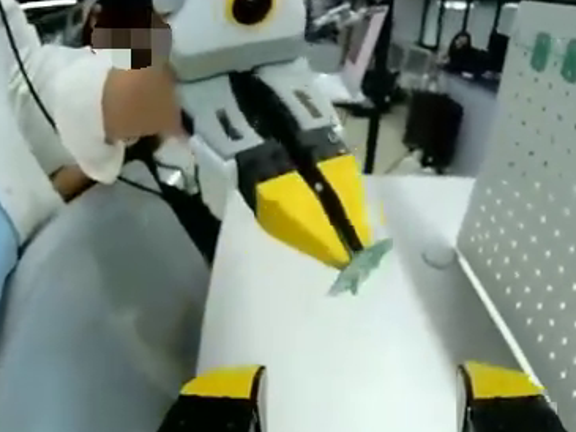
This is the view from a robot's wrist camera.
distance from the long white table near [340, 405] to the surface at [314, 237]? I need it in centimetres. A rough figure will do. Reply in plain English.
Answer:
23 centimetres
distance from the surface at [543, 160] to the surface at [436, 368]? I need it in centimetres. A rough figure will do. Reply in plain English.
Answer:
25 centimetres
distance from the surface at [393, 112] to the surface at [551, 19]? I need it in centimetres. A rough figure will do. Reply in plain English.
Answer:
401 centimetres
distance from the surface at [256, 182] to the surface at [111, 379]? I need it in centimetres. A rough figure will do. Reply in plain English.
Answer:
23 centimetres
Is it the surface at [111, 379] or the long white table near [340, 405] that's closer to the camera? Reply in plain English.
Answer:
That's the surface at [111, 379].
